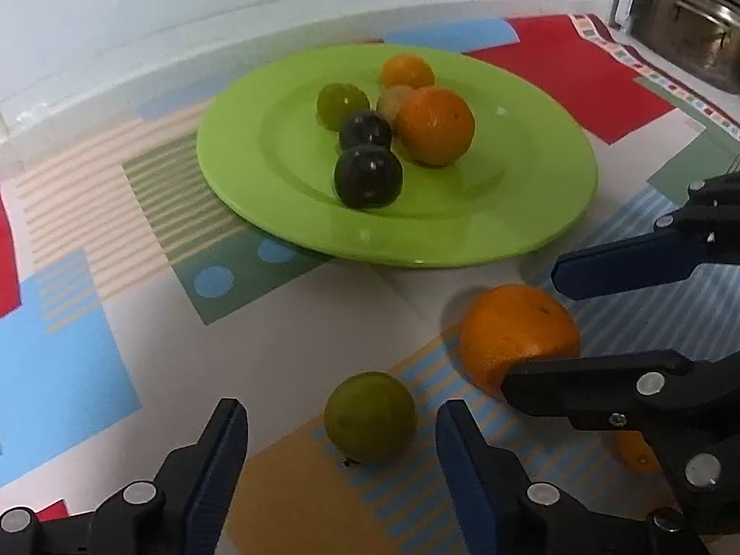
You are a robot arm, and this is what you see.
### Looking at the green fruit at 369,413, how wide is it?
about 2.6 cm

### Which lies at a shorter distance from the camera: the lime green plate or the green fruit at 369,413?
the green fruit

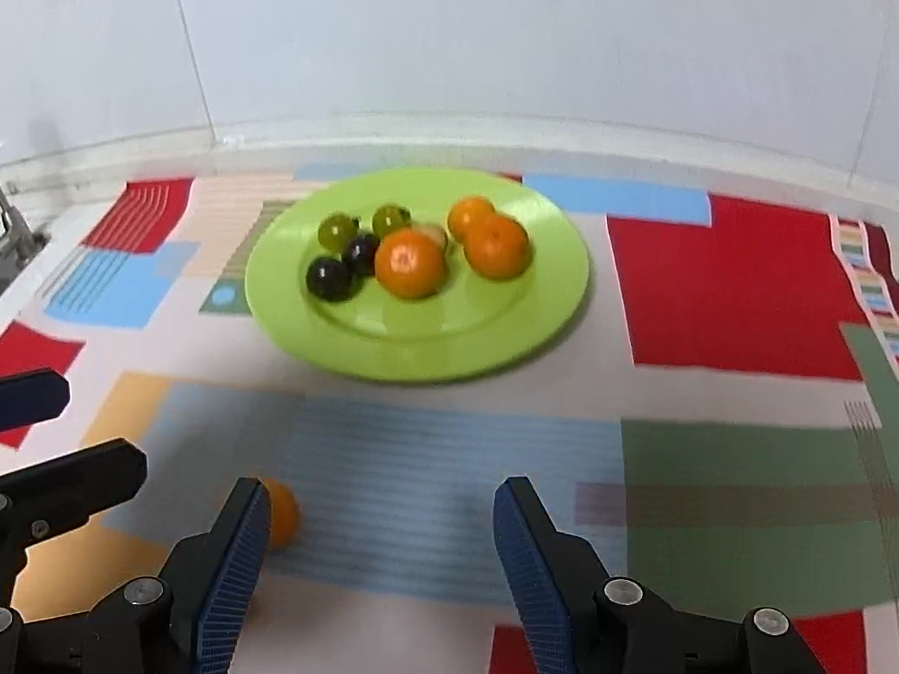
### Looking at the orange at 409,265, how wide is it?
about 4.0 cm

